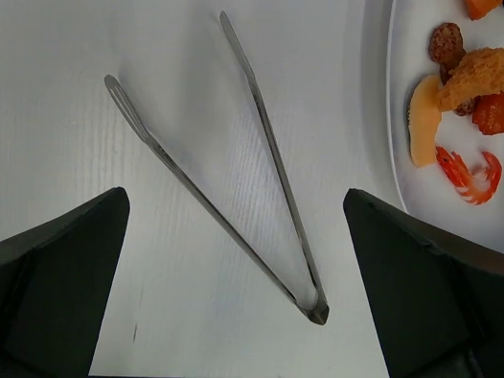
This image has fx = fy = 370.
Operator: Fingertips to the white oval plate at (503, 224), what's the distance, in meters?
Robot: 0.31
